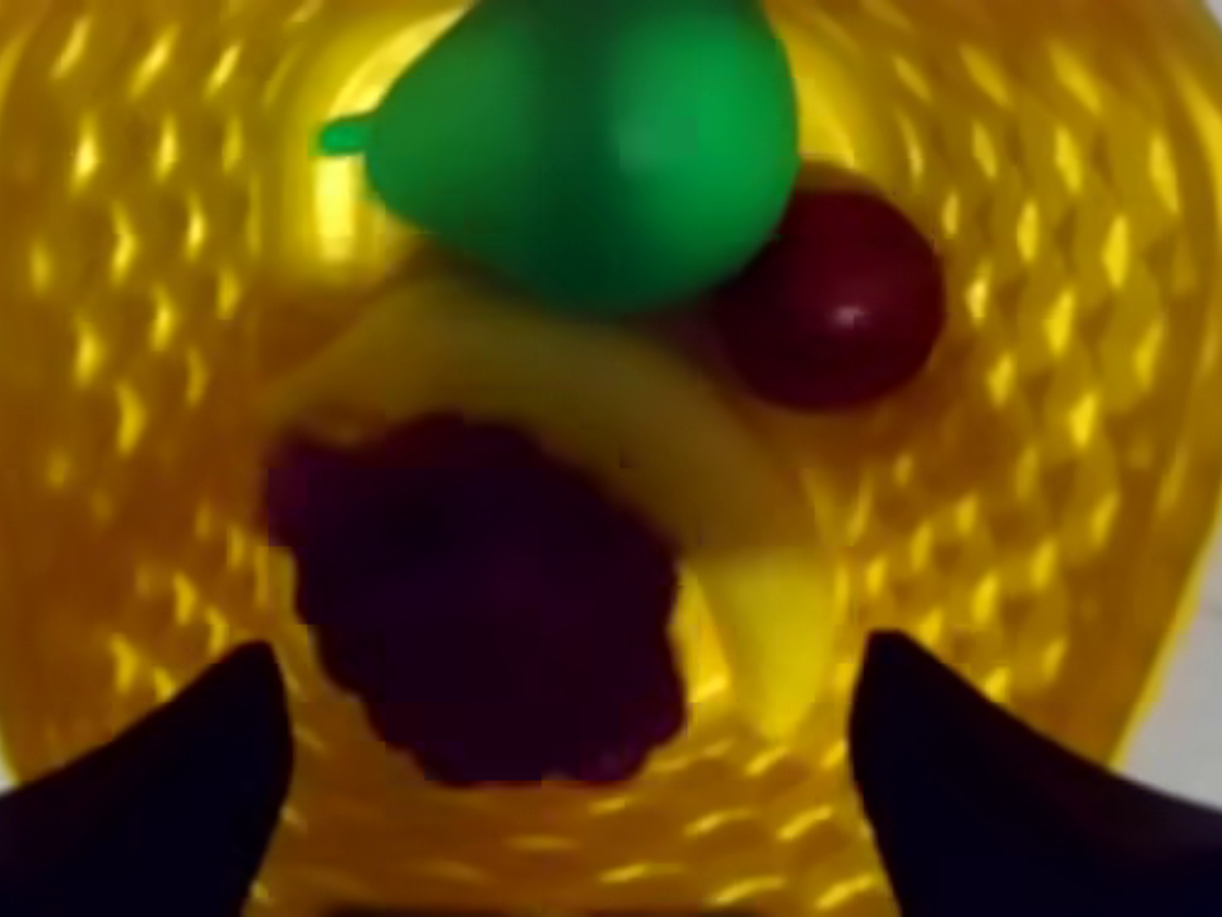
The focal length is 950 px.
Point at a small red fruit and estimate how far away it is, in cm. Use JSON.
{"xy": [837, 293], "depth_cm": 16.4}
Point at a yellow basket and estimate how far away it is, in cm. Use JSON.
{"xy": [30, 488], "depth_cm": 11.5}
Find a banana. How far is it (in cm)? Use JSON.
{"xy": [737, 562], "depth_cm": 19.0}
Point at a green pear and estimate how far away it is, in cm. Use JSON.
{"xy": [579, 137], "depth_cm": 13.4}
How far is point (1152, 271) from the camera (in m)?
0.133
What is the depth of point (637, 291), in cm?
15.4
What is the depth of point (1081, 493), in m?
0.153
